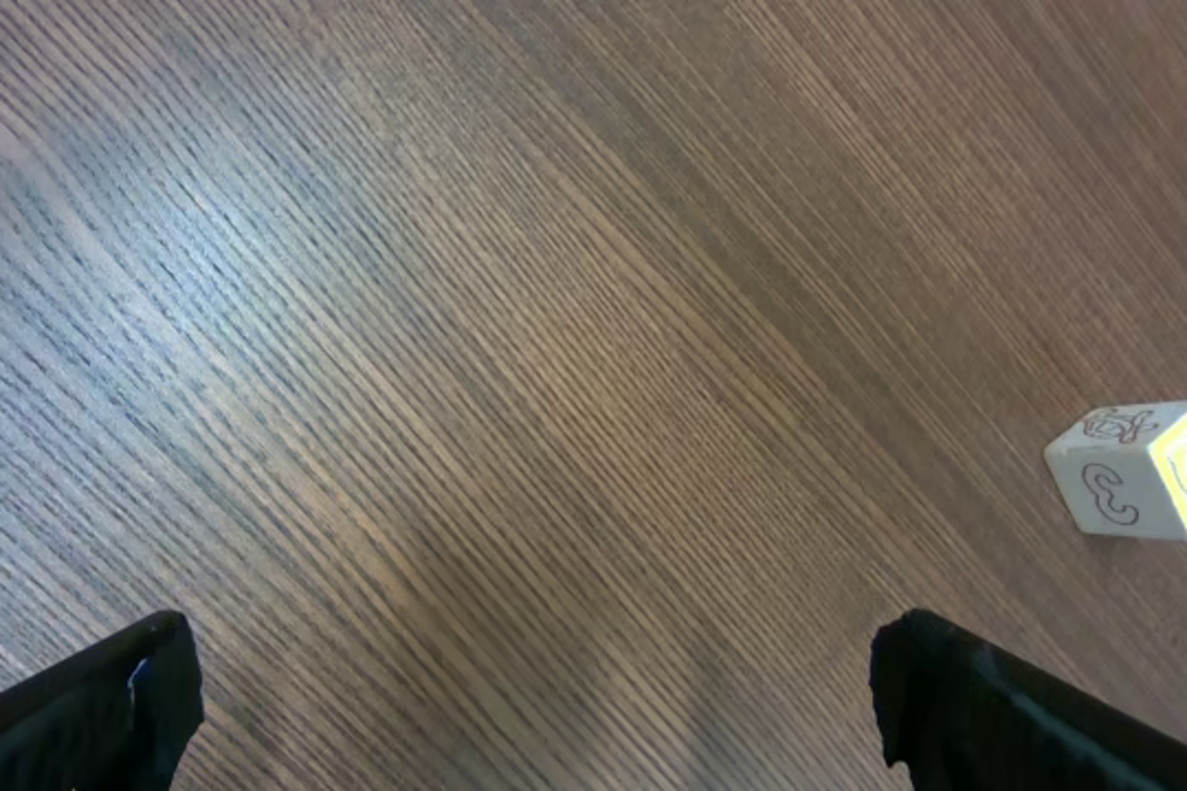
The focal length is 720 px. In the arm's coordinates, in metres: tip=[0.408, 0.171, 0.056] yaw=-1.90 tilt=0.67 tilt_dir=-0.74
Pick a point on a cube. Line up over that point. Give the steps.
Cube: at (1146, 471)
Where the gripper would land: (452, 588)
Error right in the picture ≈ 0.188 m
Error up in the picture ≈ 0.029 m
Picture right, in the arm's axes = (cos(yaw), sin(yaw)) = (cos(-1.90), sin(-1.90)) = (-0.323, -0.946)
Picture up, in the arm's axes = (-sin(yaw), cos(yaw)) = (0.946, -0.323)
Move = error right × picture right + error up × picture up = 0.188 × (-0.323, -0.946) + 0.029 × (0.946, -0.323) = (-0.033, -0.187) m
Target = tip + move = (0.408, 0.171) + (-0.033, -0.187) = (0.375, -0.016) m
Length of the move = √((-0.033)² + (-0.187)²) = 0.190 m
Lined up to begin with (within 0.02 m)? 0.190 ≥ 0.02, so no
